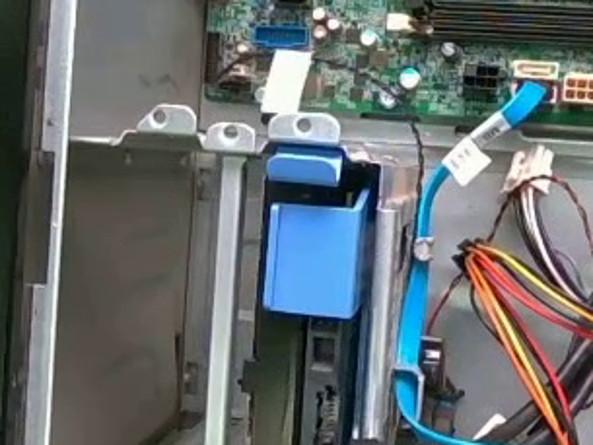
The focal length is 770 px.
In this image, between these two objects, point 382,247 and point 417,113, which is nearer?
point 382,247

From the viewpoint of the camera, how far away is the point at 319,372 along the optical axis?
19.0 centimetres

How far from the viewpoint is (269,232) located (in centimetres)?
18.5

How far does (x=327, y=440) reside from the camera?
0.629 feet

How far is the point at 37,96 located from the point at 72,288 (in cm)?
8.0

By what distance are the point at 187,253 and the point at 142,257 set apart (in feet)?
0.166

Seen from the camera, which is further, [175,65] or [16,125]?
[175,65]

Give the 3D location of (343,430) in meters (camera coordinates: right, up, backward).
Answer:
(0.012, -0.052, -0.195)

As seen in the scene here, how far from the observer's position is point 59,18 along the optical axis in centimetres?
18.4

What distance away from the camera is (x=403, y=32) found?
0.312 metres

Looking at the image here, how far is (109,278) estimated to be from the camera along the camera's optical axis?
274 mm

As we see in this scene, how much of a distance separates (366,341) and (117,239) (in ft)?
0.383

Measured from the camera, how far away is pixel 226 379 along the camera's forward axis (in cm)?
19.5

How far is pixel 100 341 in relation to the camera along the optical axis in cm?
26.6

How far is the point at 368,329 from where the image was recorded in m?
0.194

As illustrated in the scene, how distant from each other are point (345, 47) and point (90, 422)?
174mm

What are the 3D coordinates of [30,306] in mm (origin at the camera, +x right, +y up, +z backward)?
(-63, -20, -190)

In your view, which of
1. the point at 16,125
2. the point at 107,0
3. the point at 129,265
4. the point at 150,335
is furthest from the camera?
the point at 150,335

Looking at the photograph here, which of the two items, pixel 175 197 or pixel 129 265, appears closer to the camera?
pixel 129 265

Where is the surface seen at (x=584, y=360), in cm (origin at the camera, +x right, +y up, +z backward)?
(9.9, -4.8, -26.1)

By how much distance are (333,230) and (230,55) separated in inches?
6.64

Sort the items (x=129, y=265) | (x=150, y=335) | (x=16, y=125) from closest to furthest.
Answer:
1. (x=16, y=125)
2. (x=129, y=265)
3. (x=150, y=335)

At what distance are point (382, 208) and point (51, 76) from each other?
0.086m
